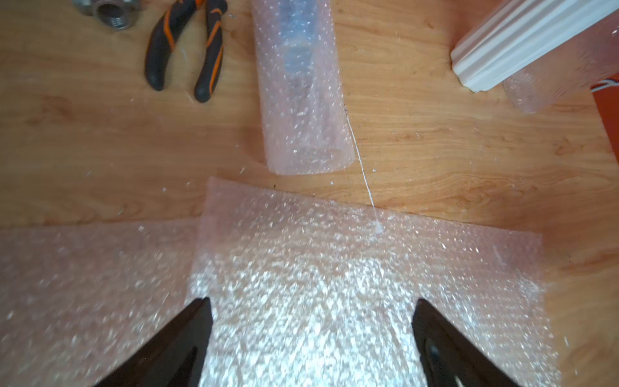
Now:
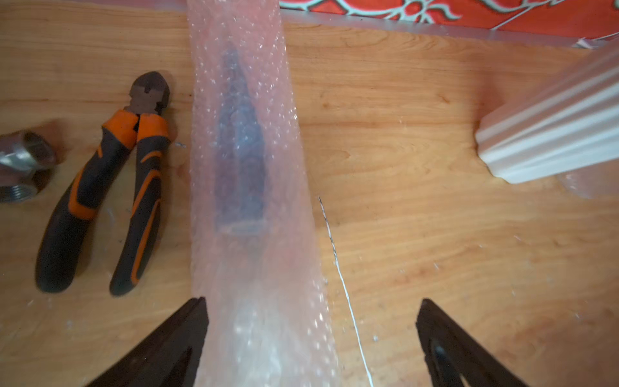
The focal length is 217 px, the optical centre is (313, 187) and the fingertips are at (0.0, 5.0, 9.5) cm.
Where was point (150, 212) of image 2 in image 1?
[219, 47]
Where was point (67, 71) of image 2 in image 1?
out of view
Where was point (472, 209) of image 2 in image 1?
[445, 104]
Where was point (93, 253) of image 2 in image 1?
[173, 77]
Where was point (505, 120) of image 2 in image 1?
[471, 36]
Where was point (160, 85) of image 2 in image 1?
out of view
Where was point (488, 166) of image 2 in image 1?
[459, 77]
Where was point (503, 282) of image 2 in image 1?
[463, 154]
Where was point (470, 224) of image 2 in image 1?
[443, 113]
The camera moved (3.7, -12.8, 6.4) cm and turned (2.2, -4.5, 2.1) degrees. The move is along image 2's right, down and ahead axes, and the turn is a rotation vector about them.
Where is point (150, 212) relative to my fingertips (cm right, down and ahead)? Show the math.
In image 1: (219, 47)
Lens distortion: small, but non-square pixels can throw off triangulation
Depth by eye ≈ 15.0 cm
Right of the camera = (x - centre x) * depth / focal length = (150 - 313) * 15.0 / 217 = -11.3 cm
Down from the camera = (y - centre y) * depth / focal length = (212 - 187) * 15.0 / 217 = 1.7 cm
From the fingertips = (right, down, depth) - fingertips = (-11.3, 1.7, 15.0) - (0.0, 5.0, 9.5) = (-11.3, -3.3, 5.5) cm
Would the fingertips close on that exact spot? no
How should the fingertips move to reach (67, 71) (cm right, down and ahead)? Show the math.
In image 1: out of view, so can't triangulate
Depth by eye ≈ 18.0 cm
Right of the camera ≈ -20.5 cm
Down from the camera ≈ -9.0 cm
From the fingertips = (right, down, depth) - fingertips = (-20.5, -9.0, 18.0) - (0.0, 5.0, 9.5) = (-20.5, -14.0, 8.5) cm
Would the fingertips close on that exact spot? no
